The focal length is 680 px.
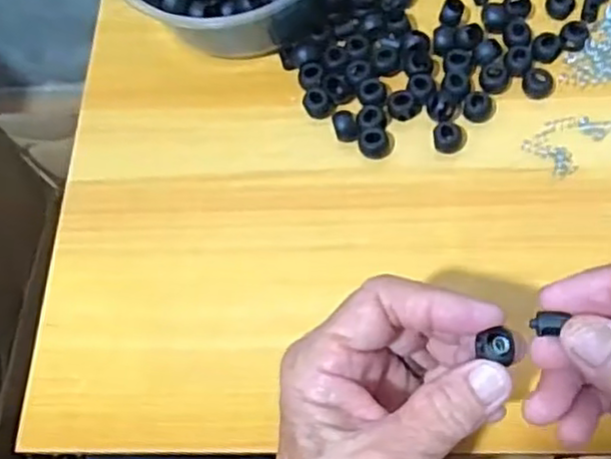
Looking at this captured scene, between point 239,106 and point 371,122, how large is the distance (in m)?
0.086

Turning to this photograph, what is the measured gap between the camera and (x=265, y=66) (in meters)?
0.438

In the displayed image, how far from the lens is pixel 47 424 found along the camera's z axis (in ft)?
1.188

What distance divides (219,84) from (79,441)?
8.84 inches

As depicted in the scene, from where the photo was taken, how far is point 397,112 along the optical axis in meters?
0.397

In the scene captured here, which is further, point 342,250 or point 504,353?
point 342,250

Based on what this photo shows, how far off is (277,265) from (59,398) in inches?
5.23

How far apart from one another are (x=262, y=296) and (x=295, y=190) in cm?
6.8

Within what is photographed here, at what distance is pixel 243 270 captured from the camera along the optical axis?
0.379m

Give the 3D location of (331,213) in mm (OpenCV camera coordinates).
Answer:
(16, -8, 392)

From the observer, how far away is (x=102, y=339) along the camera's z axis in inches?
14.70

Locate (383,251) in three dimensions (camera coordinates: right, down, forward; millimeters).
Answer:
(44, 12, 375)

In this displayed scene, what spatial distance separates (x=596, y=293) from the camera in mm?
233

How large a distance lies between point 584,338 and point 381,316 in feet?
0.253

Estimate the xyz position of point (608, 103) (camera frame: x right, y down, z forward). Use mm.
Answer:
(178, -74, 385)

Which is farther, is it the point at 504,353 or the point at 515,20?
the point at 515,20

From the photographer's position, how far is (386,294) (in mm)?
263

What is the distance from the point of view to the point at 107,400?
1.186ft

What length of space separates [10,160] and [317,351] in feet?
2.004

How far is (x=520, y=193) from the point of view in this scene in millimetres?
374
